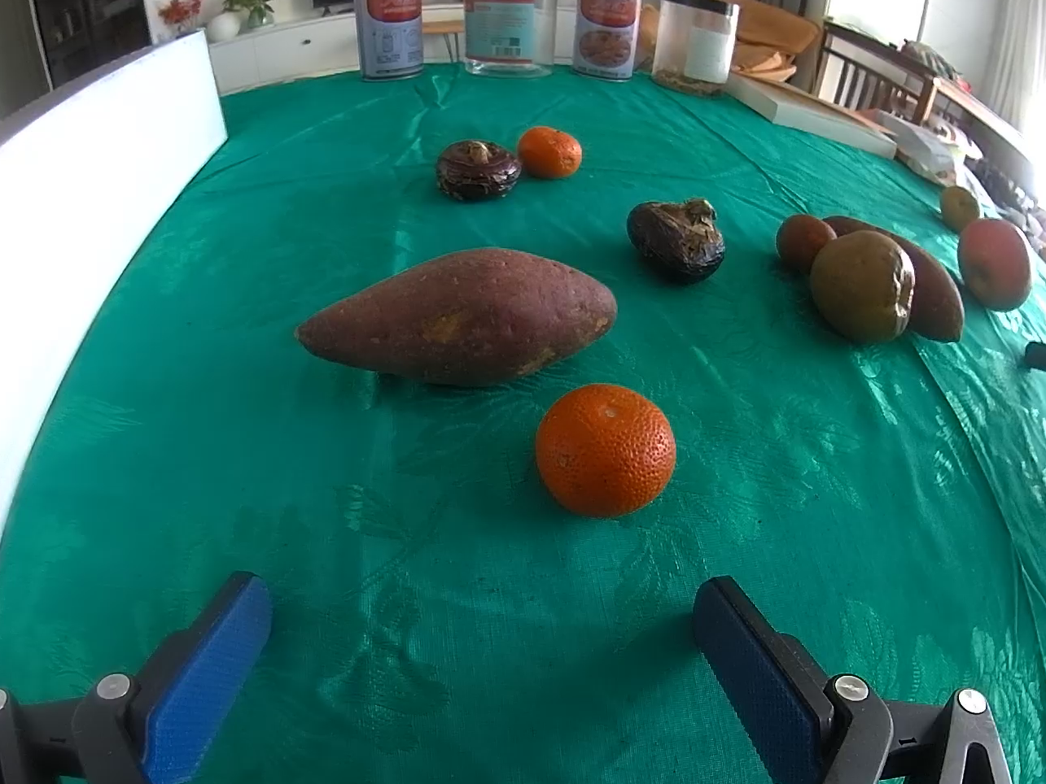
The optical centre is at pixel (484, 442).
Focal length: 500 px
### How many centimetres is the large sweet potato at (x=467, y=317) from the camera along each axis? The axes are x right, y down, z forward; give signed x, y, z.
(-0.3, -3.0, 12.6)

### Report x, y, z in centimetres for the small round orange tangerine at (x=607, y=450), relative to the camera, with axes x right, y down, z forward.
(2.8, 0.3, 11.0)

